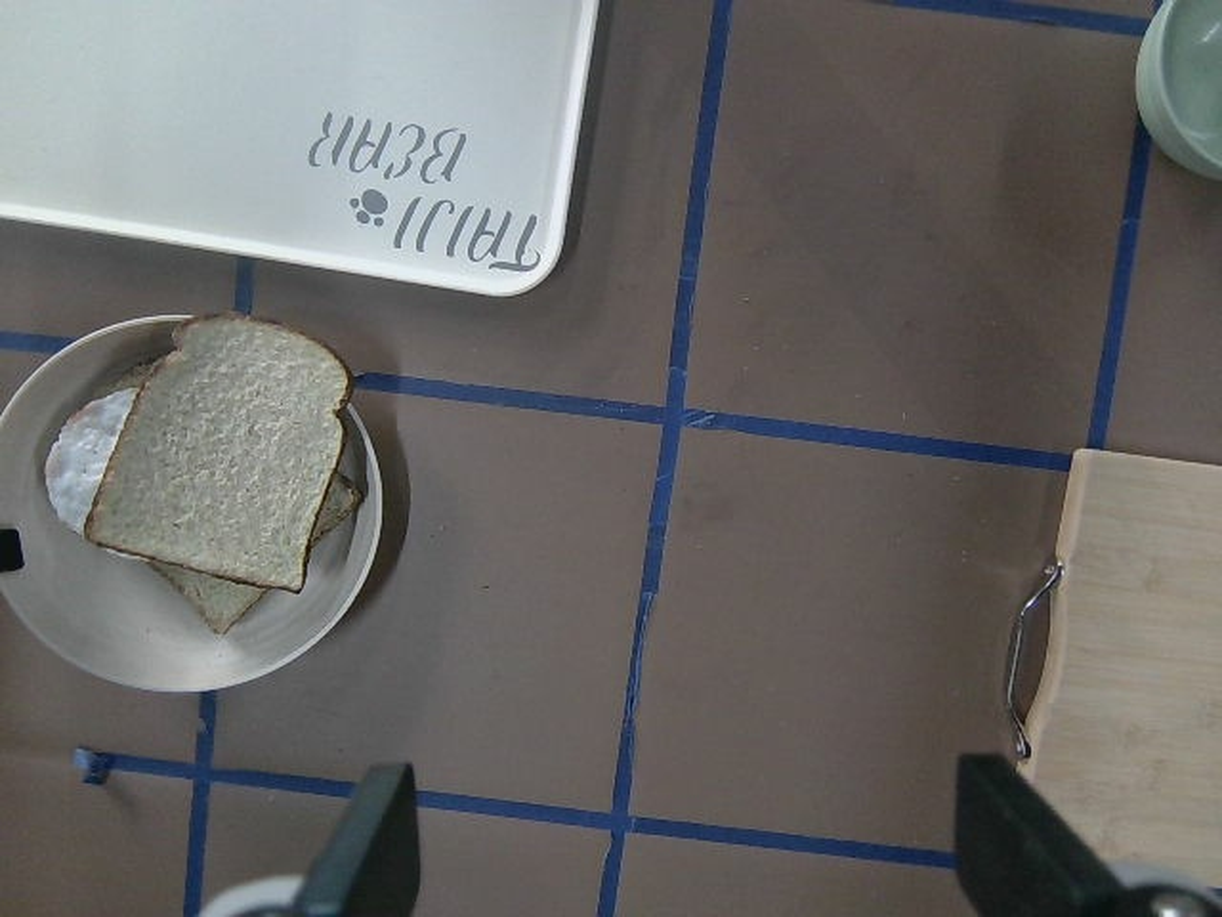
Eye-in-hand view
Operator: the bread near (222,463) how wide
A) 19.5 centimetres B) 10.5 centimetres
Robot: B
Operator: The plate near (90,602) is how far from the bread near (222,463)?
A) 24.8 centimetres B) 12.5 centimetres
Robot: B
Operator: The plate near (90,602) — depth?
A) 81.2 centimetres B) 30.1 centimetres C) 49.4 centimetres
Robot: C
